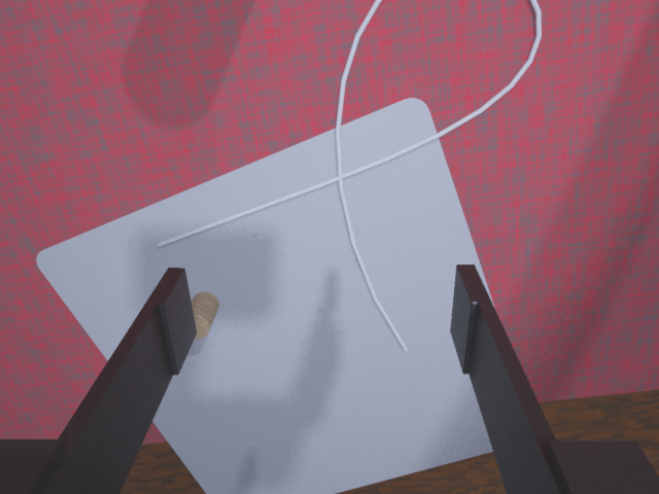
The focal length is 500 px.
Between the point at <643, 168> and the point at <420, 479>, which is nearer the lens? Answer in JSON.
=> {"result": "point at <643, 168>"}
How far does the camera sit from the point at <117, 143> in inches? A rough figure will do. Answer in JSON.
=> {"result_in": 14}
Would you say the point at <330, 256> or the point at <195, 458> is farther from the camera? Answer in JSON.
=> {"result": "point at <195, 458>"}
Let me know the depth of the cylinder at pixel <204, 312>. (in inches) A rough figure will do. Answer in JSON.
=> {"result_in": 15}
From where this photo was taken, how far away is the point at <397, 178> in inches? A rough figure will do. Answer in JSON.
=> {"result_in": 14}
